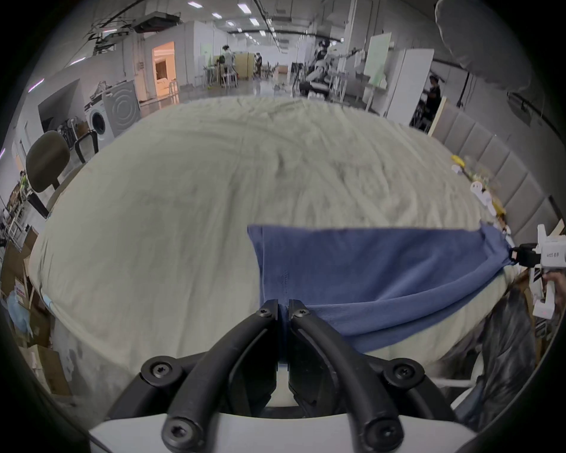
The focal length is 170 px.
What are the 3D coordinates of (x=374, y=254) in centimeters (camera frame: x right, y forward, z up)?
(11.6, 19.2, -3.5)

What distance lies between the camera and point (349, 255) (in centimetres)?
19.0

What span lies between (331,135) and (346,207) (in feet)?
0.979

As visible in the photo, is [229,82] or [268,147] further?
[229,82]

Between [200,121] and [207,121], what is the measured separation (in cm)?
3.1

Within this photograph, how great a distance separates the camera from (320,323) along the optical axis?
0.246 ft

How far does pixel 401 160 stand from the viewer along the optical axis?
410mm

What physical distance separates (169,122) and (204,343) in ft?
2.346

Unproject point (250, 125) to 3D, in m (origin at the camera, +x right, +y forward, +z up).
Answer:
(-0.093, 0.424, 0.287)

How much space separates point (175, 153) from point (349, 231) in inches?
15.54

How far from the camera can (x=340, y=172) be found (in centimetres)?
30.8

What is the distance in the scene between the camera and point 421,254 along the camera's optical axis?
19.3 centimetres

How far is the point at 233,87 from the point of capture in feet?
12.300

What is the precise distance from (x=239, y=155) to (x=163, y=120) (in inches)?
21.63

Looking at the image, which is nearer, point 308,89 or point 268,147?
point 268,147

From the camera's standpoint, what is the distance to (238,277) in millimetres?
170

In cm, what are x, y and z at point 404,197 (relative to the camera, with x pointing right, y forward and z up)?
(25.0, 28.9, 6.0)

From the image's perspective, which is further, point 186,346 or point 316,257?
point 316,257

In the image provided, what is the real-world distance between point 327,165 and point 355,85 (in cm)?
555.9

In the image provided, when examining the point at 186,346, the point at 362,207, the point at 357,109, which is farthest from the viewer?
the point at 357,109

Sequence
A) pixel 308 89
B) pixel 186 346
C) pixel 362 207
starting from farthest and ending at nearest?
pixel 308 89 > pixel 362 207 > pixel 186 346

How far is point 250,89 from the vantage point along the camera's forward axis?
3.530 m

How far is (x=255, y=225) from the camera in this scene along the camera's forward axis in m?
0.213
